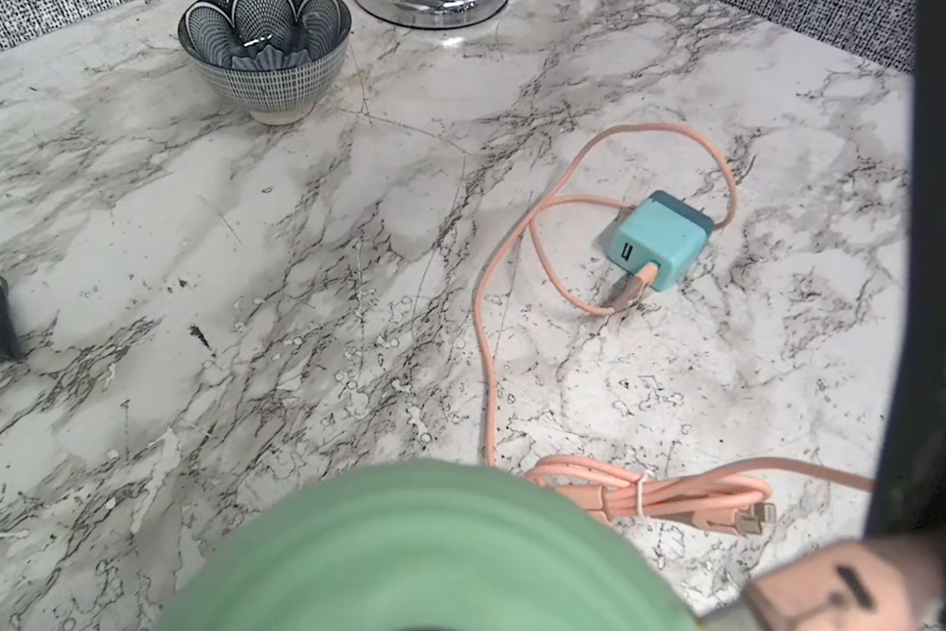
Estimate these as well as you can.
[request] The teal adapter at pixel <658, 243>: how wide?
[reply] Maybe 4.6 cm.
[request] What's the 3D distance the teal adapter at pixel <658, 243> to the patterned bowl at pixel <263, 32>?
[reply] About 30.8 cm.
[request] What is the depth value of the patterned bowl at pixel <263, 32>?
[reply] Somewhere near 43.0 cm.
